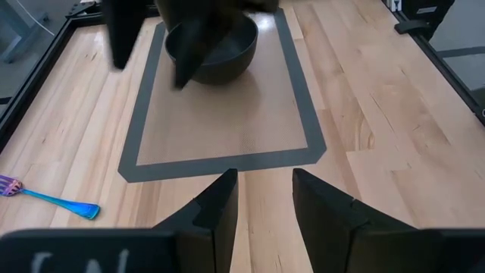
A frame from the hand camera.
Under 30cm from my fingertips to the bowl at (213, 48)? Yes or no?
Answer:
yes
